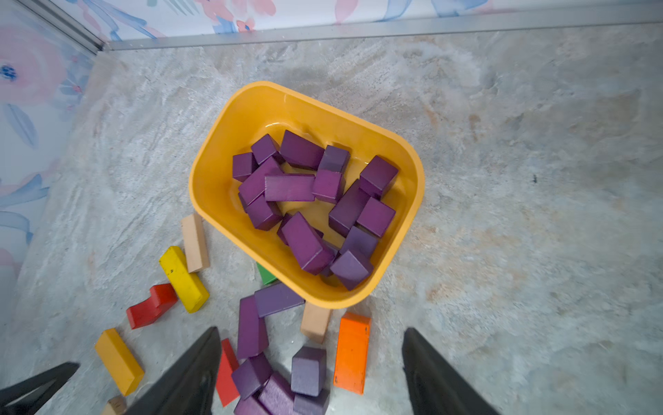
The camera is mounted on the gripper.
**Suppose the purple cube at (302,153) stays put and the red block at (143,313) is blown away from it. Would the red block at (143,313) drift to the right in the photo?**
no

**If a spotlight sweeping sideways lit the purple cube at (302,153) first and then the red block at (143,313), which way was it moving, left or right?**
left

